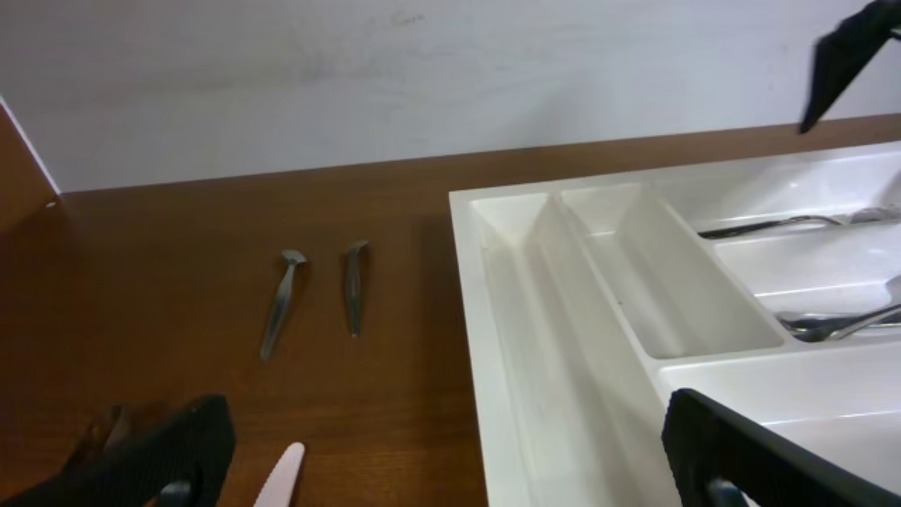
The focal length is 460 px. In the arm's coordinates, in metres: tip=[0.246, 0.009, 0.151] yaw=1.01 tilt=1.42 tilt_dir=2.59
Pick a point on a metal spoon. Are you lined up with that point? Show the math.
Metal spoon: pixel (292, 255)
Spot straight below the gripper: below the picture
Error right in the picture ≈ -0.166 m
Error up in the picture ≈ 0.301 m
Picture right, in the arm's axes = (cos(yaw), sin(yaw)) = (cos(1.01), sin(1.01)) = (0.532, 0.847)
Picture up, in the arm's axes = (-sin(yaw), cos(yaw)) = (-0.847, 0.532)
Move = error right × picture right + error up × picture up = -0.166 × (0.532, 0.847) + 0.301 × (-0.847, 0.532) = (-0.343, 0.020) m
New position = tip + move = (0.246, 0.009) + (-0.343, 0.020) = (-0.097, 0.029) m
Length of the move = √((-0.343)² + 0.020²) = 0.344 m
Lined up (within 0.02 m)? 0.344 ≥ 0.02, so no
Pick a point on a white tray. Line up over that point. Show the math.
White tray: pixel (565, 265)
Spot straight below the gripper: below the picture
Error right in the picture ≈ 0.081 m
Error up in the picture ≈ 0.243 m
Picture right, in the arm's axes = (cos(yaw), sin(yaw)) = (cos(1.01), sin(1.01)) = (0.532, 0.847)
Picture up, in the arm's axes = (-sin(yaw), cos(yaw)) = (-0.847, 0.532)
Move = error right × picture right + error up × picture up = 0.081 × (0.532, 0.847) + 0.243 × (-0.847, 0.532) = (-0.163, 0.198) m
New position = tip + move = (0.246, 0.009) + (-0.163, 0.198) = (0.083, 0.207) m
Length of the move = √((-0.163)² + 0.198²) = 0.256 m
Already lined up (within 0.02 m)? 0.256 ≥ 0.02, so no
